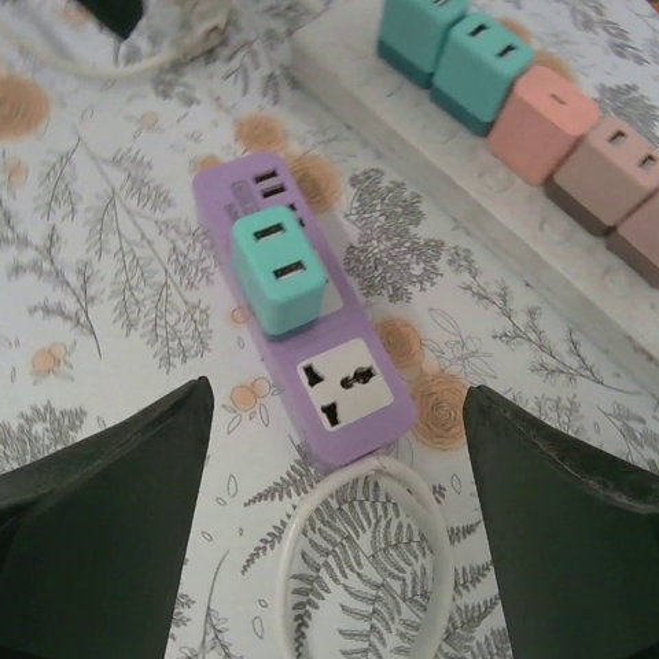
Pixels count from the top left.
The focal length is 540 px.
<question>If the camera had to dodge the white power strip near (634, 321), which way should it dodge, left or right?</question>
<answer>left</answer>
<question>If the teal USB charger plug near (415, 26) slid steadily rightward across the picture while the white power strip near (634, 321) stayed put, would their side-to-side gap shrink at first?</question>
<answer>yes</answer>
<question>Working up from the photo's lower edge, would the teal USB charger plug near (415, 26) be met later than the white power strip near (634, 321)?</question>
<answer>yes</answer>
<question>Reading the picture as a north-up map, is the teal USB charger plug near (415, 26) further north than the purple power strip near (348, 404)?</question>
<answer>yes</answer>
